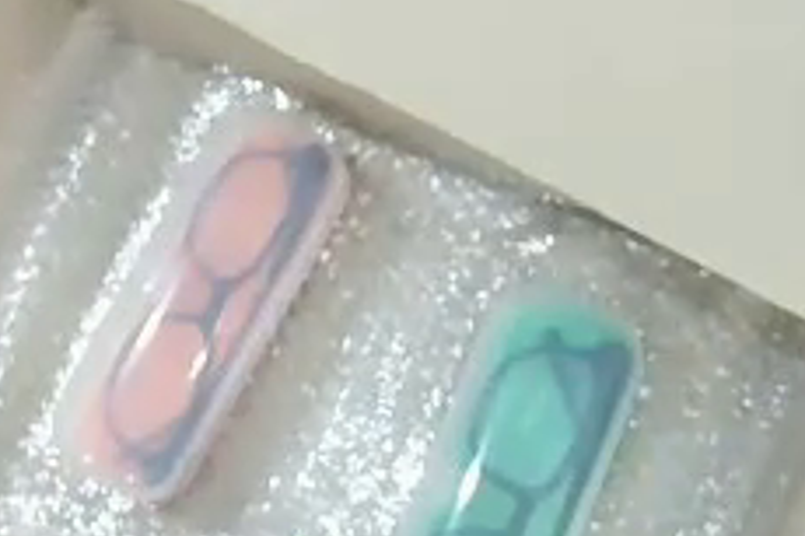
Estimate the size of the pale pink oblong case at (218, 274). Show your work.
Actual size ≈ 16.8 cm
Opposite edges: (106, 473), (304, 123)
Size in the image = √((304 − 106)² + (473 − 123)²) = 402 px
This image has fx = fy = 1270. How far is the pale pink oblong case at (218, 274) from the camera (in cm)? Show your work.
Distance from the camera = focal length × actual size / size in the image = 1270 × 16.8 / 402 = 53.1 cm
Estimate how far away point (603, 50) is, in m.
0.450
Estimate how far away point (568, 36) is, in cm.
45.3
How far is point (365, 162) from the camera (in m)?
0.516
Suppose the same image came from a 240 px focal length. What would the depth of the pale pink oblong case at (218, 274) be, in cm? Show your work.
Distance from the camera = focal length × actual size / size in the image = 240 × 16.8 / 402 = 10.0 cm
